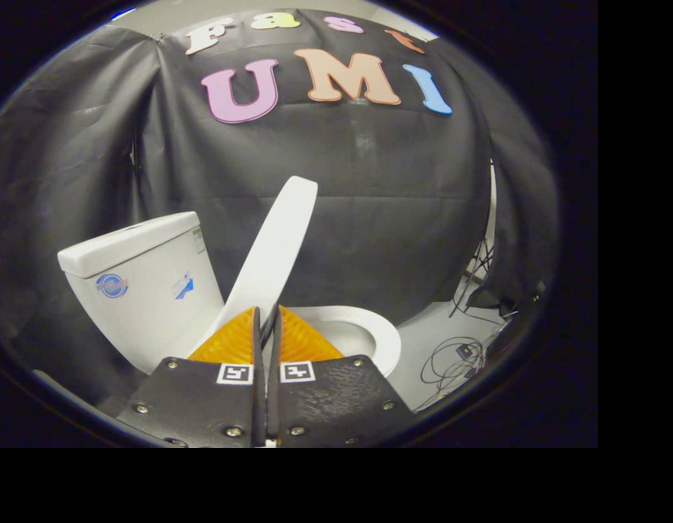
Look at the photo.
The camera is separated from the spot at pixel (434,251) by 0.693 m.
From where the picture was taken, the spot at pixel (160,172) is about 0.626 m away.
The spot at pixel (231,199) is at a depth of 0.730 m.
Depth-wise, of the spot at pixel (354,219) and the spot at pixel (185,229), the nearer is the spot at pixel (185,229).
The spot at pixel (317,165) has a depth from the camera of 0.672 m.
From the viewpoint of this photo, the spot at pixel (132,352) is 0.182 m away.
